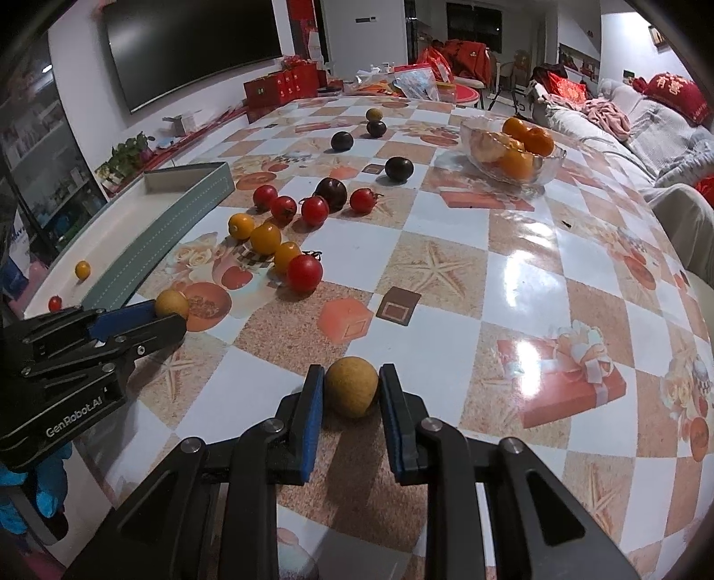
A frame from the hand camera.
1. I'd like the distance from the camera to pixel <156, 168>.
1.306 metres
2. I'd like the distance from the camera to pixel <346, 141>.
0.286 metres
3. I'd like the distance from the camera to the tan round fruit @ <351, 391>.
0.104 metres
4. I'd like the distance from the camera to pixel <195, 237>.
0.220 metres
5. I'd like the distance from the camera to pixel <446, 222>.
0.196 metres
